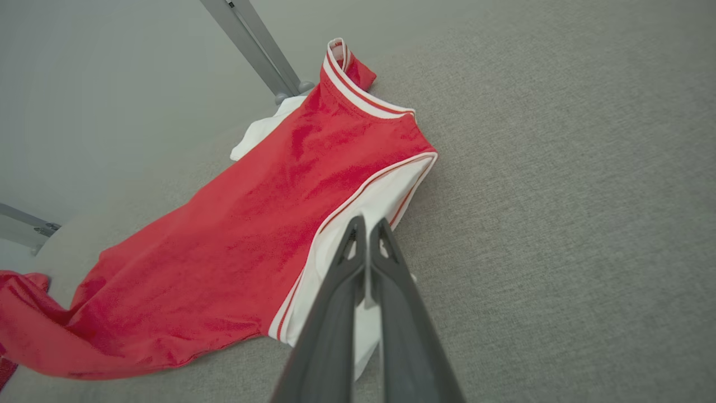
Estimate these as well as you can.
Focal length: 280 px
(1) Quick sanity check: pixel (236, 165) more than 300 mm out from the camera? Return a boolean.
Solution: False
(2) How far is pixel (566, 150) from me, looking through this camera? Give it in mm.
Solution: 188 mm.
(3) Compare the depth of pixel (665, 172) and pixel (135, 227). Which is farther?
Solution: Pixel (135, 227).
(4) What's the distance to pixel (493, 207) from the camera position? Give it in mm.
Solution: 186 mm.
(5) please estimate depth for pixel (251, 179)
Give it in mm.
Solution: 233 mm.
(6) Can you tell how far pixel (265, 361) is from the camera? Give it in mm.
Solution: 190 mm.
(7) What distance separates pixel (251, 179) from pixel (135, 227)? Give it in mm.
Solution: 231 mm.
